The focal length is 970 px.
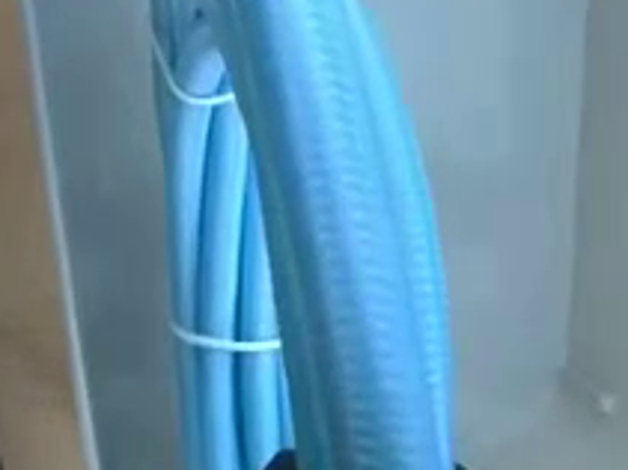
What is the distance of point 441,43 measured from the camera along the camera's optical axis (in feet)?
0.738

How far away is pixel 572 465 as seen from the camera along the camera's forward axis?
9.36 inches

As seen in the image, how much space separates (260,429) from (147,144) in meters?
0.085

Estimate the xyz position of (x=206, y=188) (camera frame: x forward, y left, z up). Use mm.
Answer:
(146, 16, 7)

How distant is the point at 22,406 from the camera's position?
0.218 meters

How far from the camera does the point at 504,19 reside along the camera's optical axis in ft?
0.748

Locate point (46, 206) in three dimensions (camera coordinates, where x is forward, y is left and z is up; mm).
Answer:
(207, 58, 6)

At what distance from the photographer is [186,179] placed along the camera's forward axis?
0.147 meters

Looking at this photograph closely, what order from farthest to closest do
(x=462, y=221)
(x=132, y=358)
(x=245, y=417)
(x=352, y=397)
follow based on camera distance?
(x=462, y=221) > (x=132, y=358) > (x=245, y=417) > (x=352, y=397)

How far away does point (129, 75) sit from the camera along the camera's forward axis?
0.674ft

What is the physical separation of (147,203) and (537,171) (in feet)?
0.317

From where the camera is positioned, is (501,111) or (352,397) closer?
(352,397)

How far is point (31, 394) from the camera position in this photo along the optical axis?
0.218 metres

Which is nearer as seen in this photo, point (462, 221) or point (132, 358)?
point (132, 358)

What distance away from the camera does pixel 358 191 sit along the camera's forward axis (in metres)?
0.073

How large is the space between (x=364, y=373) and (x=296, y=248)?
0.011 m

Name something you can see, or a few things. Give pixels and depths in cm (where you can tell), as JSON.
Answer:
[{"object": "tied coil", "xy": [212, 281], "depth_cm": 14.7}, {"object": "light-blue cable", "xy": [331, 367]}]

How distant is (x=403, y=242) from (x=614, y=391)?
0.611 feet
